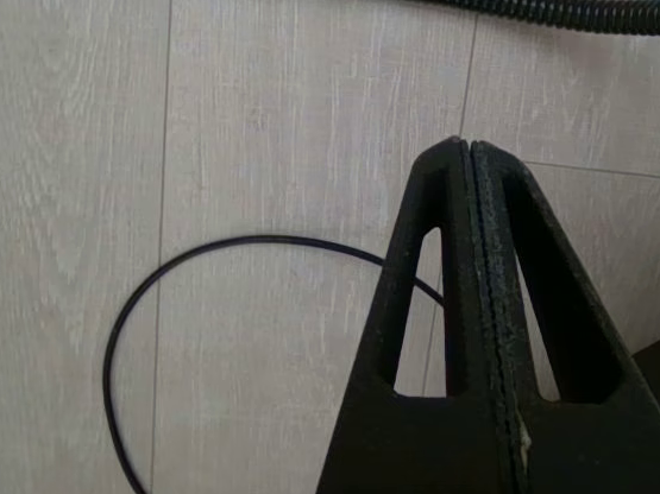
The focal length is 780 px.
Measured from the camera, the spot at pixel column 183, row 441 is 637 mm away.
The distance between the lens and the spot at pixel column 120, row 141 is 557 mm.
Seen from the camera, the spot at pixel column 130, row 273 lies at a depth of 591 mm.
